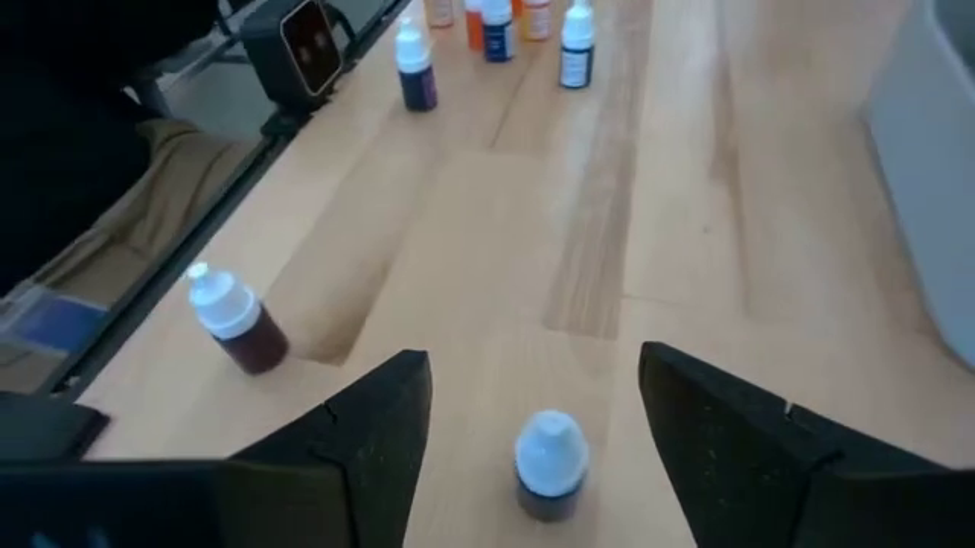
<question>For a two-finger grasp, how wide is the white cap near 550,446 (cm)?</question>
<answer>roughly 2.0 cm</answer>
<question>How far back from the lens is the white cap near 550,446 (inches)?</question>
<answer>roughly 4.8 in</answer>
